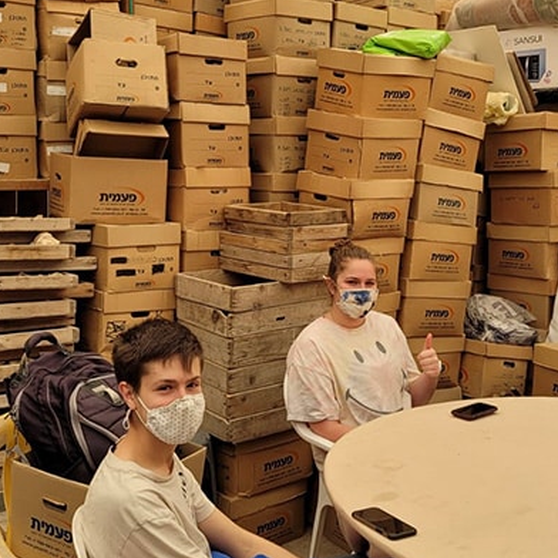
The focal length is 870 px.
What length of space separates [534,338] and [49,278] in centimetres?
241

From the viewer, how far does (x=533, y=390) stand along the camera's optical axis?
423 cm

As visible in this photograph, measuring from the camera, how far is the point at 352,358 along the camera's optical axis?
2855mm

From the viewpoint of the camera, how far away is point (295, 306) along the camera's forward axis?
138 inches

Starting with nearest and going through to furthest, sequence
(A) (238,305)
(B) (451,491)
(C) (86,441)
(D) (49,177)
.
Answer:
1. (B) (451,491)
2. (C) (86,441)
3. (A) (238,305)
4. (D) (49,177)

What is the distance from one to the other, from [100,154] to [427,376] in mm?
1805

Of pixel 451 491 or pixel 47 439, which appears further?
pixel 47 439

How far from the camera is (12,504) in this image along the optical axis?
2.38 m

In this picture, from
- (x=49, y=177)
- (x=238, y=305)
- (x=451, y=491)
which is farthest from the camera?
(x=49, y=177)

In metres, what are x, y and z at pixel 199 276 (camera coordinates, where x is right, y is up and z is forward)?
(-0.35, 0.01, 3.88)

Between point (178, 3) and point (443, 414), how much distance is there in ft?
9.98

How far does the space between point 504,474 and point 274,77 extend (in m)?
2.80

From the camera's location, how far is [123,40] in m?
3.76

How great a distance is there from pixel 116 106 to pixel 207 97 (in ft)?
1.70

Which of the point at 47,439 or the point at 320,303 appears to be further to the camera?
the point at 320,303

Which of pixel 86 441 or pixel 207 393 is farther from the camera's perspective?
pixel 207 393

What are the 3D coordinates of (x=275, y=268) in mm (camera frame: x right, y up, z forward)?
(-14, 44, 3510)

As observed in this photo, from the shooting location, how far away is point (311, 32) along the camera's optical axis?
4.48 m

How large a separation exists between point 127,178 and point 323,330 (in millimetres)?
1362

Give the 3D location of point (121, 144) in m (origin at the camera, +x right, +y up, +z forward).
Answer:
(-0.69, 0.59, 3.81)

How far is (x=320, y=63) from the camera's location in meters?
4.12

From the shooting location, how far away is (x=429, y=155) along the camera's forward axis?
4125 millimetres

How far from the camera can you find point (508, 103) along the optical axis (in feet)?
14.9
